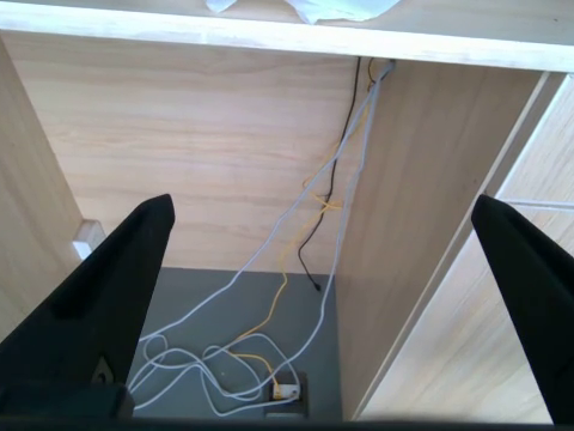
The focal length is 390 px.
Which one is more distant from the lens: point (494, 117) or point (281, 267)?
(A) point (281, 267)
(B) point (494, 117)
(A)
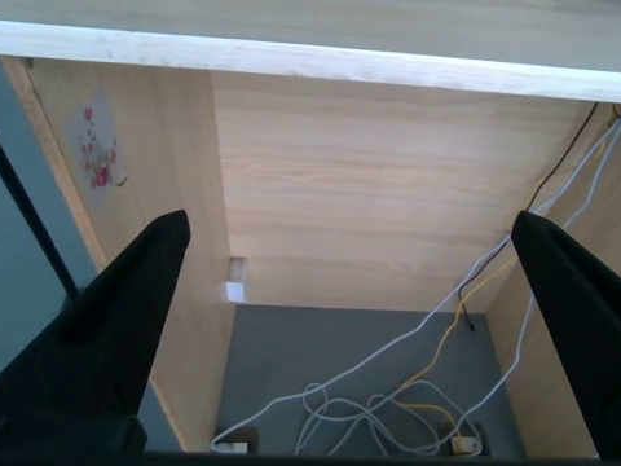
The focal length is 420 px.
Which one is more distant from the lens: point (179, 418) or point (302, 391)?
(A) point (179, 418)
(B) point (302, 391)
(B)
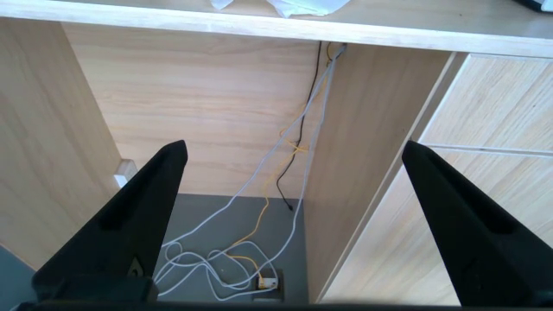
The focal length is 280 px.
Which one is more distant from the lens: point (123, 161) or point (388, 116)?
(A) point (123, 161)
(B) point (388, 116)
(A)
